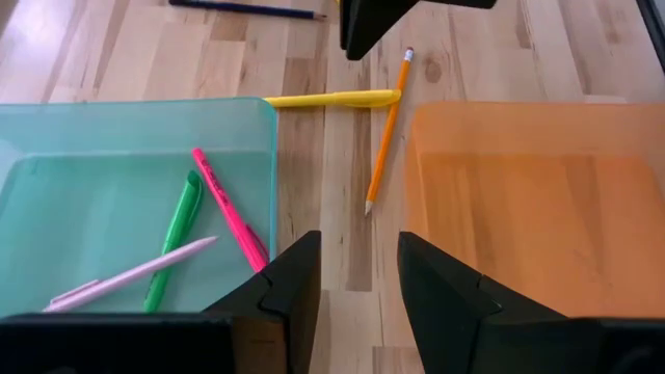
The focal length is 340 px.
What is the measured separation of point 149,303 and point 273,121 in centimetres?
16.8

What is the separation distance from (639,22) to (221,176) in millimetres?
491

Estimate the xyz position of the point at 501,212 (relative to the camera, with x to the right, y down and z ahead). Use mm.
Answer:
(145, 20, 291)

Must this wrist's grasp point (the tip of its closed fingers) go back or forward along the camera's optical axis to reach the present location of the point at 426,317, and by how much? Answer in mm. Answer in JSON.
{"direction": "back", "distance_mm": 29}

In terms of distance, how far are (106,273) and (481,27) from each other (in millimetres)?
437

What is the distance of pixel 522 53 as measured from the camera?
0.361 meters

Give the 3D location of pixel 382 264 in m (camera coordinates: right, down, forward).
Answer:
(0.039, 0.060, 0.272)

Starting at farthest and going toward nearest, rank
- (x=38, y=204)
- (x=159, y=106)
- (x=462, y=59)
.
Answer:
(x=462, y=59) → (x=38, y=204) → (x=159, y=106)

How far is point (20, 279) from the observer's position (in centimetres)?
25.9

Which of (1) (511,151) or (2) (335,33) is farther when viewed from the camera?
(2) (335,33)

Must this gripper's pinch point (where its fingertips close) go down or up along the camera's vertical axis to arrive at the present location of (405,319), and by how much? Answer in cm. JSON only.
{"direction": "down", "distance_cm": 8.0}

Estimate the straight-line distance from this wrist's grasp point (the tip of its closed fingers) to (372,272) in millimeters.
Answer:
168

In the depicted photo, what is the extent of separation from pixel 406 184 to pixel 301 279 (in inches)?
9.40

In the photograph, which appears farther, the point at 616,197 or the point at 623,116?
the point at 616,197

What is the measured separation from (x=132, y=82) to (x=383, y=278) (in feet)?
0.998

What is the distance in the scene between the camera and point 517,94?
341 mm

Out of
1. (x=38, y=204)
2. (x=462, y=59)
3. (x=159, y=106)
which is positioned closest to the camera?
(x=159, y=106)

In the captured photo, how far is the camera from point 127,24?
35.7 centimetres

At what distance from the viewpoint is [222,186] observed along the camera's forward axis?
0.962ft

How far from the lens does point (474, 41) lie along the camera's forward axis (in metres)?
0.365

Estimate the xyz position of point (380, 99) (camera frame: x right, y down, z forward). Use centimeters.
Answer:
(4.3, -8.5, 31.7)

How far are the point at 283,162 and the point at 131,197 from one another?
13.3cm

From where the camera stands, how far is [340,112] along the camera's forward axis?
0.324 m

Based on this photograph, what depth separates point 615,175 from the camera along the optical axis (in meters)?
0.309

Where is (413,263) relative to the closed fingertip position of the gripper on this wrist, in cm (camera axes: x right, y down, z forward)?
(1.0, 0.0, -2.1)

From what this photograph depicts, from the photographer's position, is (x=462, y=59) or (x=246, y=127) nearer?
(x=246, y=127)

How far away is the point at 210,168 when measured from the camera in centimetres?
29.5
